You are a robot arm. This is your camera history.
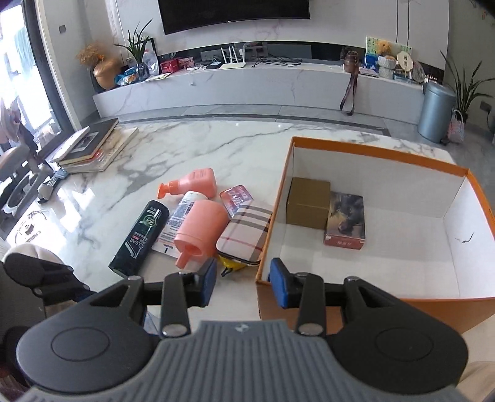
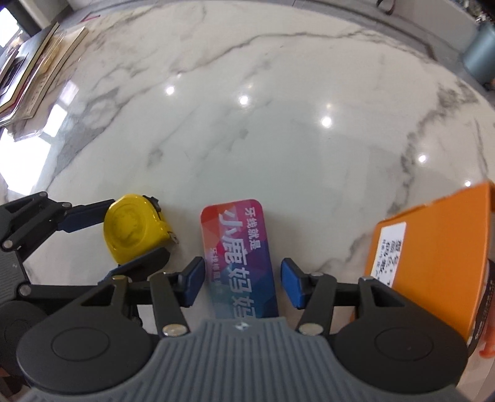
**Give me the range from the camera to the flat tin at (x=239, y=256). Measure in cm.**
13.2

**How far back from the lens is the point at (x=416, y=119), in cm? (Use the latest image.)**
19.5

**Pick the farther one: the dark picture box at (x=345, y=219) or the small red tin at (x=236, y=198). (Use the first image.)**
small red tin

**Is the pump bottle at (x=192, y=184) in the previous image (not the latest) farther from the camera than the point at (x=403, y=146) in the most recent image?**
yes

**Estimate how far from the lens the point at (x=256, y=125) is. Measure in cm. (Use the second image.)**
20.5

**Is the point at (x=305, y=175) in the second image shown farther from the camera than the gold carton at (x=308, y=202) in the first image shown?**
no

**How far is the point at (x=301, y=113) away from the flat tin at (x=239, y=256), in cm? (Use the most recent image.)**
15.0

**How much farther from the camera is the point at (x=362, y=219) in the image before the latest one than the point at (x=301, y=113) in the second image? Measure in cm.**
10.2

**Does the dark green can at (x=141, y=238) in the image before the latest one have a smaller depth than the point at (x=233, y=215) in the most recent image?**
no

